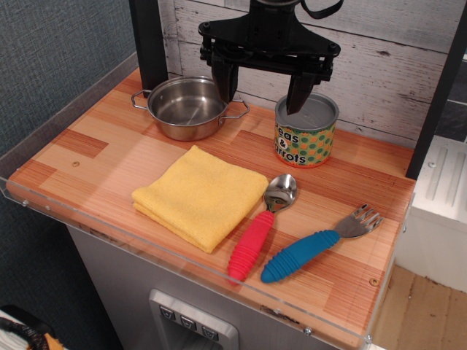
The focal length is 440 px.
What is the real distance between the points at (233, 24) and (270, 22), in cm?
4.2
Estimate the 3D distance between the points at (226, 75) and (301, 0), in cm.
8.6
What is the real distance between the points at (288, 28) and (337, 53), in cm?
4.2
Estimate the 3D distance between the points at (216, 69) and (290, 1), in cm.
8.5
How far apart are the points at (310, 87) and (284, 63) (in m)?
0.03
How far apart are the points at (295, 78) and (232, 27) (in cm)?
6.0
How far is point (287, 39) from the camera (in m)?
0.30
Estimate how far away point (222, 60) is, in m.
0.33
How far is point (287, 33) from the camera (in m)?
0.30
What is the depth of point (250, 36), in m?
0.31
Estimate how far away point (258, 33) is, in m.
0.30
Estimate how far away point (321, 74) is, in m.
0.33
